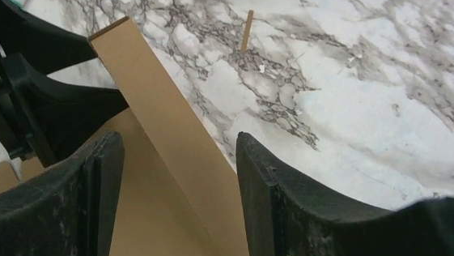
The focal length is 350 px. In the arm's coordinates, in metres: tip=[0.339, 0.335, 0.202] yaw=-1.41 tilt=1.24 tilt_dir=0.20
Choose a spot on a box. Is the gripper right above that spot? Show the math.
Box: at (180, 245)
Where the gripper would land: (192, 163)
Error right in the image ~ -0.022 m
Error up in the image ~ -0.050 m
Image right, in the arm's axes = (cos(yaw), sin(yaw)) = (cos(-1.41), sin(-1.41)) = (0.160, -0.987)
Image up, in the arm's axes = (-sin(yaw), cos(yaw)) = (0.987, 0.160)
Move = error right * image right + error up * image up = -0.022 * (0.160, -0.987) + (-0.050) * (0.987, 0.160) = (-0.053, 0.014) m
Target = tip + move = (0.339, 0.335) + (-0.053, 0.014) = (0.286, 0.349) m
Distance to move = sqrt((-0.053)**2 + 0.014**2) = 0.055 m
Lined up (within 0.02 m)? 0.055 >= 0.02, so no
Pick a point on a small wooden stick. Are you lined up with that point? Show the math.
Small wooden stick: at (249, 19)
Where the gripper would land: (192, 163)
Error right in the image ~ 0.049 m
Error up in the image ~ 0.166 m
Image right, in the arm's axes = (cos(yaw), sin(yaw)) = (cos(-1.41), sin(-1.41)) = (0.160, -0.987)
Image up, in the arm's axes = (-sin(yaw), cos(yaw)) = (0.987, 0.160)
Move = error right * image right + error up * image up = 0.049 * (0.160, -0.987) + 0.166 * (0.987, 0.160) = (0.172, -0.022) m
Target = tip + move = (0.339, 0.335) + (0.172, -0.022) = (0.511, 0.313) m
Distance to move = sqrt(0.172**2 + (-0.022)**2) = 0.173 m
Lined up (within 0.02 m)? 0.173 >= 0.02, so no
